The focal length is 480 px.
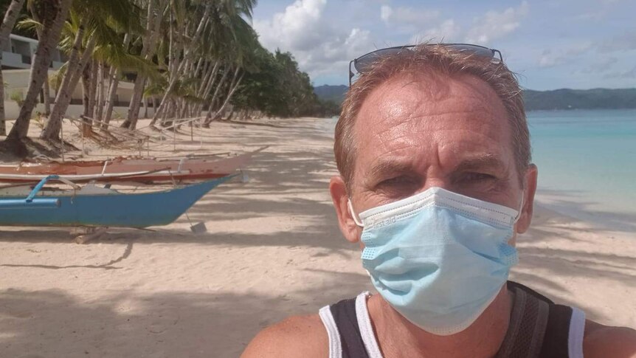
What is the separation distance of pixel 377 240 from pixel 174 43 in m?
28.8

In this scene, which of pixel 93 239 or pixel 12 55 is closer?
pixel 93 239

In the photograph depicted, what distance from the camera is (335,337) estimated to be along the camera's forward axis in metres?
1.22

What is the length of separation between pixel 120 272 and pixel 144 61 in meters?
11.2

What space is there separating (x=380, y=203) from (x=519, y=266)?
4.81m

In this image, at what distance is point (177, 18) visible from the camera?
2123cm

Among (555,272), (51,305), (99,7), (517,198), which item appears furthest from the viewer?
(99,7)

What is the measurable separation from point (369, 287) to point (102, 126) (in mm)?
12864

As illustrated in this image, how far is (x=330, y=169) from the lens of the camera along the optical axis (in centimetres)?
1458

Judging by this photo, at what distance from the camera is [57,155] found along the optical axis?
509 inches

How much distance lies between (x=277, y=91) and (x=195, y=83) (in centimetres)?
1472

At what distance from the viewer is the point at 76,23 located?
522 inches

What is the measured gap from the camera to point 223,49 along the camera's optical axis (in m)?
30.9

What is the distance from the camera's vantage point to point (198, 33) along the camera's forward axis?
26.1m

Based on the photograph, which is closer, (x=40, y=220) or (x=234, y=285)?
(x=234, y=285)

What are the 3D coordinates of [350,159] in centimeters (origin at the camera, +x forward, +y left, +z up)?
(136, -9, 6)

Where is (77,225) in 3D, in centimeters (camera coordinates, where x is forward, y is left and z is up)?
(582, 290, -56)

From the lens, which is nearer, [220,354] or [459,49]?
[459,49]

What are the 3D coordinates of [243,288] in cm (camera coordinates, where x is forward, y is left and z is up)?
(449, 69, -102)

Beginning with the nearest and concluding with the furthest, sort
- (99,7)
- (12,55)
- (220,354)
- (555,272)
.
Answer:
1. (220,354)
2. (555,272)
3. (99,7)
4. (12,55)

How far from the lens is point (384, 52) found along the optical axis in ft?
4.66

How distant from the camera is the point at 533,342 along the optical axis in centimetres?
111

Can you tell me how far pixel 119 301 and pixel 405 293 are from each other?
3.57 m
